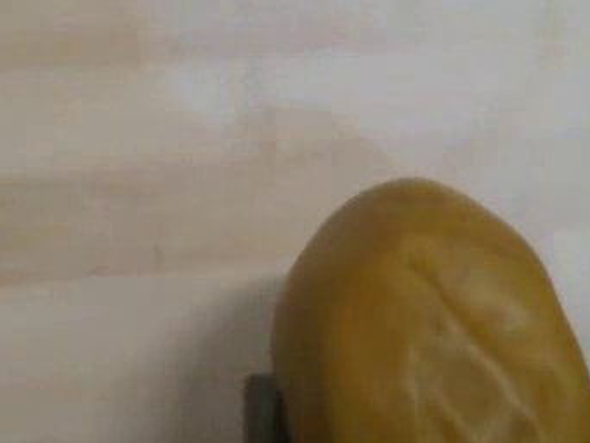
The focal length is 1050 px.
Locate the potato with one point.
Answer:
(436, 390)

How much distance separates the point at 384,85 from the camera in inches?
9.05

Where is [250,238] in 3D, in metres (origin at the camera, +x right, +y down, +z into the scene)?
(-0.009, 0.004, 0.215)

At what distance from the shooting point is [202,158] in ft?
0.710

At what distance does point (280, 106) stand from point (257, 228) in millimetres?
27

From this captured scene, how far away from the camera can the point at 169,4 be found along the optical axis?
0.223 metres

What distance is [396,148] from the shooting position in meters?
0.227

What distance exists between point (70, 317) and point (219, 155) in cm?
4.6

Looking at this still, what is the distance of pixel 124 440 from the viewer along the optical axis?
19.9 cm

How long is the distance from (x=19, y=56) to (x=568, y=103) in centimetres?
12.0

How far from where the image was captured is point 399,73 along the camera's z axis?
9.12 inches

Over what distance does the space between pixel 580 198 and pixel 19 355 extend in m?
0.124

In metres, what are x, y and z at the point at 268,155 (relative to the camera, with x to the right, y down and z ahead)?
(-0.006, -0.014, 0.220)

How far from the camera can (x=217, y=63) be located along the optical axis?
22.2cm

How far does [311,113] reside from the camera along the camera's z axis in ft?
0.736
